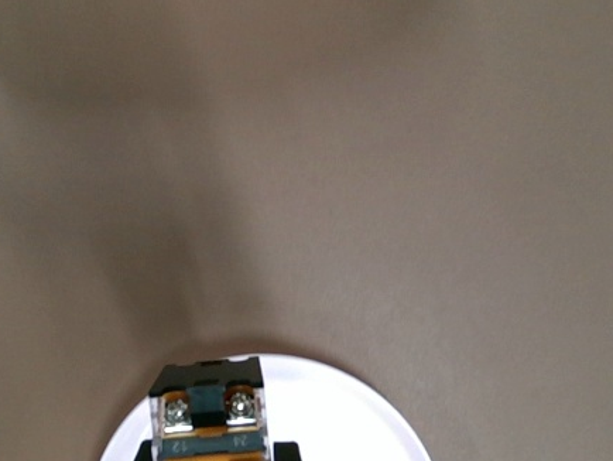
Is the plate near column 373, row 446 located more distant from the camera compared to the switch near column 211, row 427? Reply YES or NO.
YES
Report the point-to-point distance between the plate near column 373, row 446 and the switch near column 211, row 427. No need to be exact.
approx. 18cm
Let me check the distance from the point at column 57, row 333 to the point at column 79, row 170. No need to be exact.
approx. 9cm
